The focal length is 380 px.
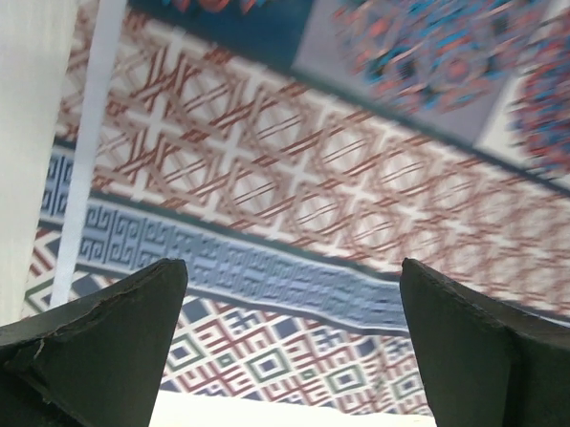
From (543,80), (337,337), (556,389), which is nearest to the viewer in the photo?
(556,389)

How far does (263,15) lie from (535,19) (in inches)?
5.49

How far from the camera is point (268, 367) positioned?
0.853 ft

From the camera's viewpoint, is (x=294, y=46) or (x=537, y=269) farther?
(x=537, y=269)

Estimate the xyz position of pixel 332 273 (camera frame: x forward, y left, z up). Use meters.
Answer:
(0.235, -0.030, -0.038)

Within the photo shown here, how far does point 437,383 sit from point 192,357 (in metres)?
0.18

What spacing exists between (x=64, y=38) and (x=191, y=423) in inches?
10.08

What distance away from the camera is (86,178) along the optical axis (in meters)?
0.18

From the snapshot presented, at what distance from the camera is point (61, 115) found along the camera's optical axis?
0.17m

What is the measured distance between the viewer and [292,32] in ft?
0.57

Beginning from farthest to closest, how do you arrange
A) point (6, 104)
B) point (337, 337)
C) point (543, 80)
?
point (337, 337), point (543, 80), point (6, 104)

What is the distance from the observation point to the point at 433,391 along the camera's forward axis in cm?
11.2

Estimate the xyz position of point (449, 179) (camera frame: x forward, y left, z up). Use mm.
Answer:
(221, -98, 20)

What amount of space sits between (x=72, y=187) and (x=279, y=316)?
14.1 centimetres

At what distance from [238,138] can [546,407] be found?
16.1cm

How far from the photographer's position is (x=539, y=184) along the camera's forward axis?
0.24 m

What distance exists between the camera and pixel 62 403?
0.241ft

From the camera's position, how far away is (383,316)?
256 millimetres

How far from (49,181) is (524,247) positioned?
0.963 ft

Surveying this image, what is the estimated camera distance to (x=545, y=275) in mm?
273

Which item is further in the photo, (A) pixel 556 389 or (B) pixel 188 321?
(B) pixel 188 321

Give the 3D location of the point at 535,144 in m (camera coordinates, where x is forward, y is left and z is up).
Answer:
(0.222, -0.150, 0.041)

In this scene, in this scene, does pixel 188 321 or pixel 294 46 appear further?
pixel 188 321
